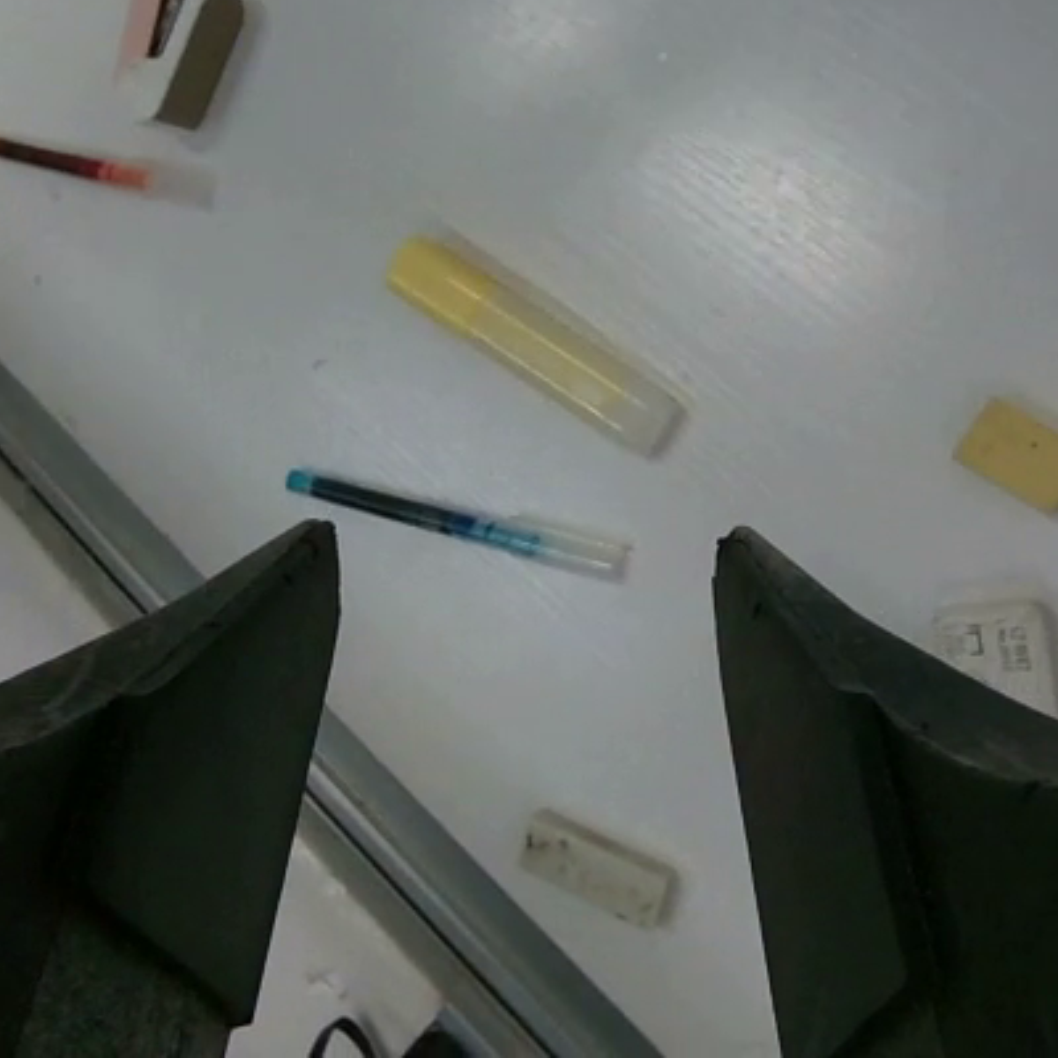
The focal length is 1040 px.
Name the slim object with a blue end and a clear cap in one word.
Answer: Pen
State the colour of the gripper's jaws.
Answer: The gripper's jaws are very dark, nearly black.
How far back from the lens is the beige eraser @ (1022,453) (cm)? Number only.
Answer: 30.1
The yellow bar @ (530,339) or the white eraser @ (1003,641): which one is nearer the camera?
Answer: white eraser
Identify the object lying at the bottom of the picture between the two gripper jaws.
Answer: It is a small, smudged off-white eraser.
What's the grasp width for the pale eraser @ (596,866) (cm)? Number only.
Answer: 2.3
